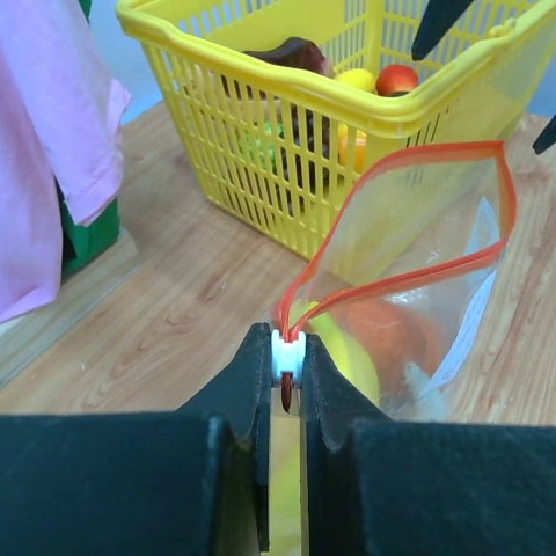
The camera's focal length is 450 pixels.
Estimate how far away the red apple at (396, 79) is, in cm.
66.9
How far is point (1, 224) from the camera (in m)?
0.369
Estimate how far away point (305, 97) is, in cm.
31.9
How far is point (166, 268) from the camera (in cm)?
52.7
